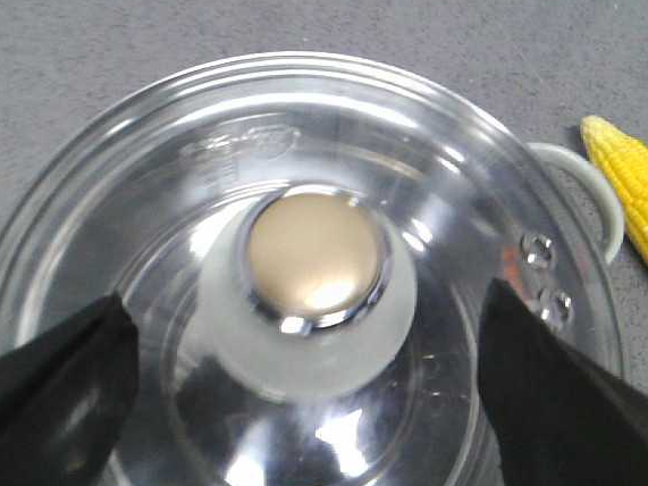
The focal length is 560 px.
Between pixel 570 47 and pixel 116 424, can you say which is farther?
pixel 570 47

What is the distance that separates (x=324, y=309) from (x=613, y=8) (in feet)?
1.549

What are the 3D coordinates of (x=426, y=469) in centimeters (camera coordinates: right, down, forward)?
(4.7, 10.3, 26.1)

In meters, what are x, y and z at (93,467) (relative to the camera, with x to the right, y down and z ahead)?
(-0.036, 0.035, 0.089)

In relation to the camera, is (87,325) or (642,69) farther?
(642,69)

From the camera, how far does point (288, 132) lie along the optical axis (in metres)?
0.260

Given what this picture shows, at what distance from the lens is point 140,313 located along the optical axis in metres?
0.266

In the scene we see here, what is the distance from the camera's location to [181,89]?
0.239m

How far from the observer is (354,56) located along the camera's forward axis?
17.31 inches

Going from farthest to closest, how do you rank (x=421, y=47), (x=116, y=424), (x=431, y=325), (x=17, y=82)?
(x=421, y=47)
(x=17, y=82)
(x=431, y=325)
(x=116, y=424)

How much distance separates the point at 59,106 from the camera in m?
0.399

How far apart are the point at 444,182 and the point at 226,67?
0.113 metres

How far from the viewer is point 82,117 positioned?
0.396m

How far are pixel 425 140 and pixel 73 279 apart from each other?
0.533ft

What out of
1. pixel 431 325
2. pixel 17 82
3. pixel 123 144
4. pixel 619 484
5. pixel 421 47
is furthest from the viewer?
pixel 421 47

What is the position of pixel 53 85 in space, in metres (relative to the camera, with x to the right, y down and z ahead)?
(-0.198, -0.115, 0.406)

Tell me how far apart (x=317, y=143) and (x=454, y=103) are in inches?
2.61

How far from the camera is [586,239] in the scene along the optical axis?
226 mm

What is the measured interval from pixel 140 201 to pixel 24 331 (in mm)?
71

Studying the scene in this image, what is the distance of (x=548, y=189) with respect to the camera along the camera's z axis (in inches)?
9.29

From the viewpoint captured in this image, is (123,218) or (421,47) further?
(421,47)

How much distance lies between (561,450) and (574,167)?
207mm

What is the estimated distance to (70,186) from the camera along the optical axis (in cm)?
22.3
